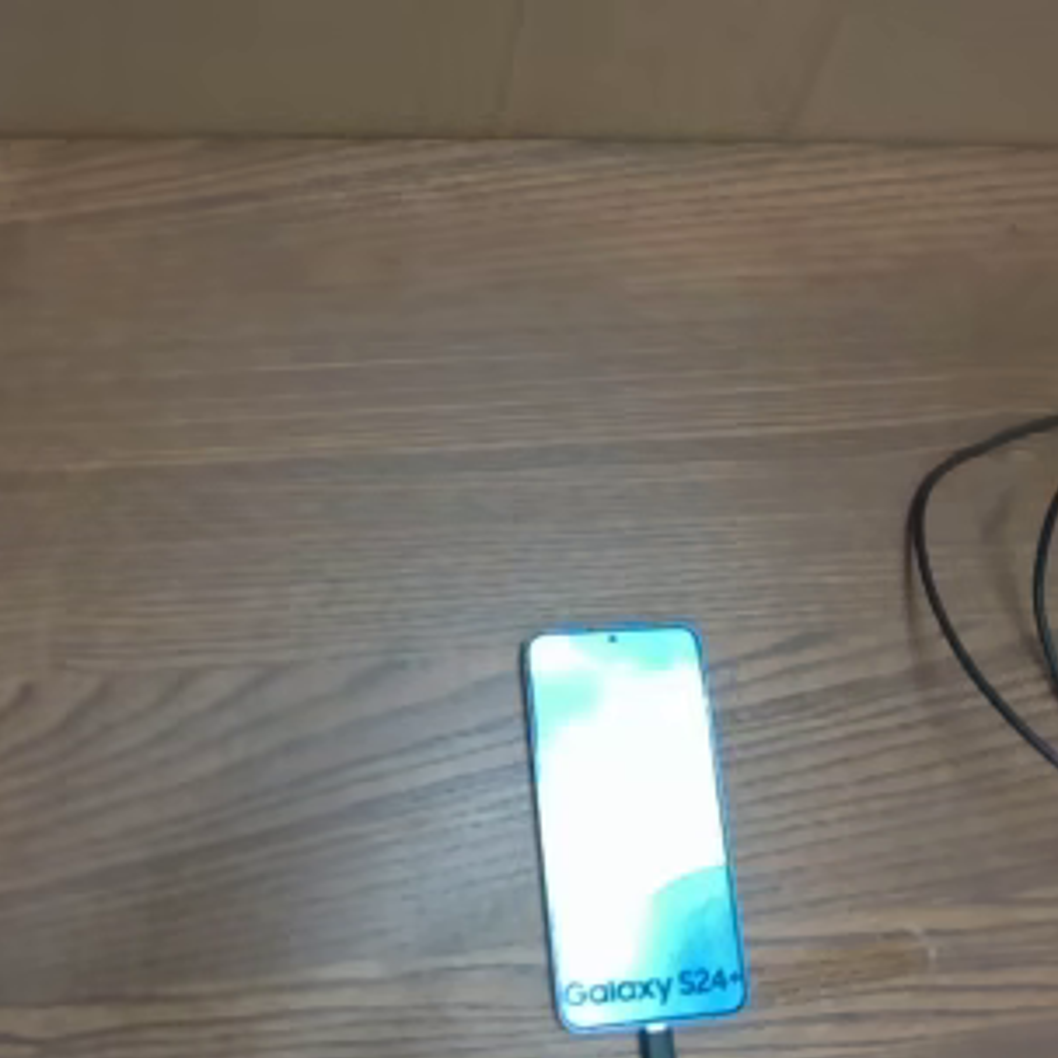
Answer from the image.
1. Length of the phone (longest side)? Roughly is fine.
~16 cm
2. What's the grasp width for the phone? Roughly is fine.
~8 cm
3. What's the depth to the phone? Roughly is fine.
~45 cm
